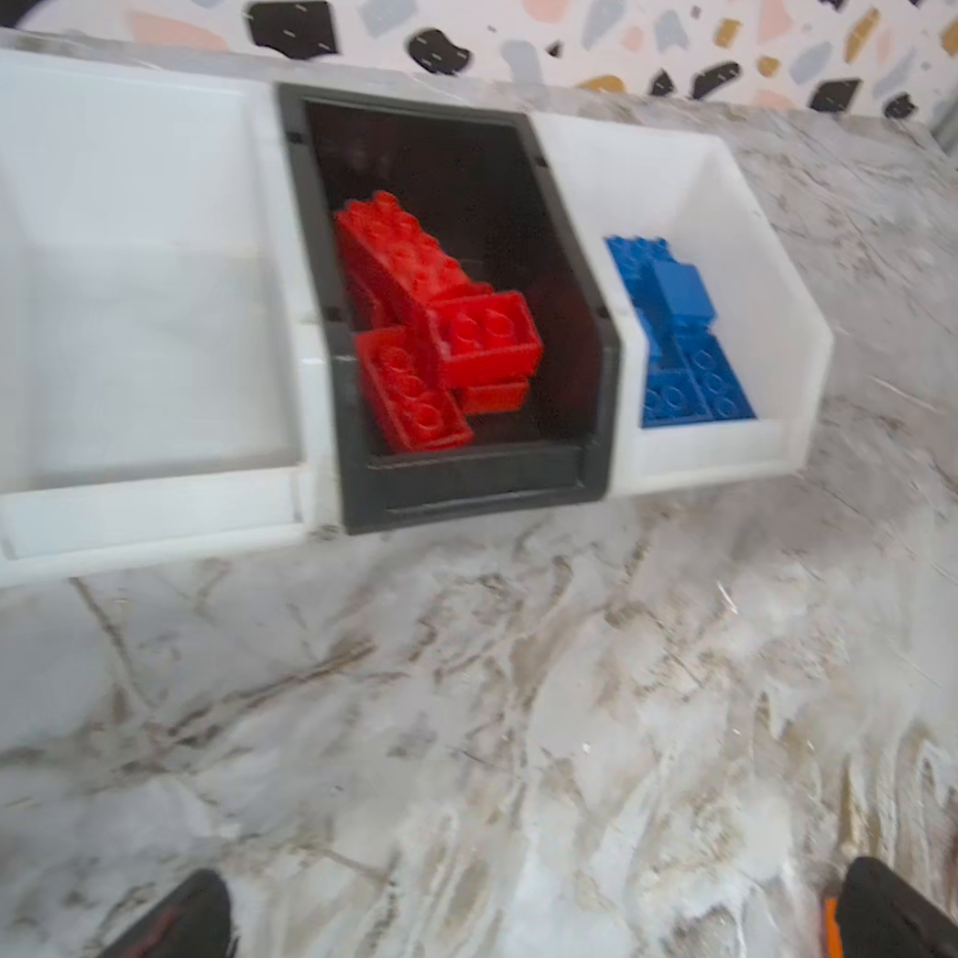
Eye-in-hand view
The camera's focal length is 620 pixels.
Would the white container at [649, 184] need to move right to be level horizontally with the gripper, the gripper staying put?
=> No
Say right or left: where are the gripper jaws relative to the black container at [461, 165] in the photo?
=> right
Will the fingertips stop short of the black container at [461, 165] if the gripper is pushed forward 10cm?
=> Yes
